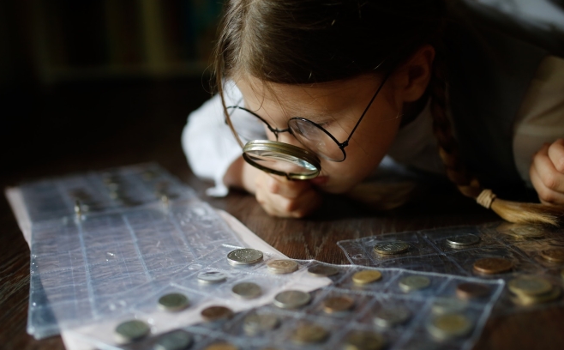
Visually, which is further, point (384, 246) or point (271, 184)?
point (271, 184)

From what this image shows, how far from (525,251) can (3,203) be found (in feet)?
2.95

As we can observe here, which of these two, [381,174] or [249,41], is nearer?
[249,41]

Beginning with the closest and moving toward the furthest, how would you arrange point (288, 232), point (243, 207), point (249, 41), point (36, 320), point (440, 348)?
point (440, 348), point (36, 320), point (249, 41), point (288, 232), point (243, 207)

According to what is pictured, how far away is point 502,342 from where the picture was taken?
18.4 inches

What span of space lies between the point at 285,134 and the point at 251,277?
207 millimetres

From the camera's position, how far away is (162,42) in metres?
2.90

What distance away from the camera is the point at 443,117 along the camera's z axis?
2.54 feet

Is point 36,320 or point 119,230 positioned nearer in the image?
point 36,320

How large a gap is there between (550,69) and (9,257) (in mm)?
797

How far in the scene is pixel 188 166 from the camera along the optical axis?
132cm

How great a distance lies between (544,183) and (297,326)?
1.40 ft

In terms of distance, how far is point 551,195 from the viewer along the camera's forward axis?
743 mm

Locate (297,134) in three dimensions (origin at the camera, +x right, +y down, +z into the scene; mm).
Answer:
(19, -52, 735)

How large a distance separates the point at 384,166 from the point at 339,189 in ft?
0.87

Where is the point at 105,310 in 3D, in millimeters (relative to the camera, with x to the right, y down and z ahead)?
(-172, 131, 561)

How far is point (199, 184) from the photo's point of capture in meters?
1.16

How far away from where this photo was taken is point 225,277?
2.03 ft

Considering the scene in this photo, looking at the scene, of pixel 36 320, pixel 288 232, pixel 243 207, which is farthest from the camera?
pixel 243 207

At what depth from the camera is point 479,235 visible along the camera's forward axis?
71 centimetres

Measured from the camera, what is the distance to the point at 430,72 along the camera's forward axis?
2.54ft

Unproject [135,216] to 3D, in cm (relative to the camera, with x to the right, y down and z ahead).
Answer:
(-23, 7, 91)

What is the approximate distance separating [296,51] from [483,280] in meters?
0.32
